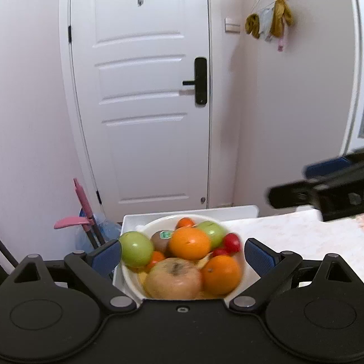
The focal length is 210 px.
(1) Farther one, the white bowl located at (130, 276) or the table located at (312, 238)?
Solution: the table
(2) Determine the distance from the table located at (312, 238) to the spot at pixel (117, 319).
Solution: 435 millimetres
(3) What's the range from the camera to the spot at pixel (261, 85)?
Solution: 855 millimetres
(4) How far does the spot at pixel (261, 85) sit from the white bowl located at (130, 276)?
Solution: 940 millimetres
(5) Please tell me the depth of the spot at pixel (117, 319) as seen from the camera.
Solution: 50 millimetres
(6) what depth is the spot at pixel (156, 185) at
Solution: 1378 millimetres
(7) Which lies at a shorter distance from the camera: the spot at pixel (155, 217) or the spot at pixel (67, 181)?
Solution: the spot at pixel (155, 217)
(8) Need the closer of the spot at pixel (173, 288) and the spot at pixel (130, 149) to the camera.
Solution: the spot at pixel (173, 288)
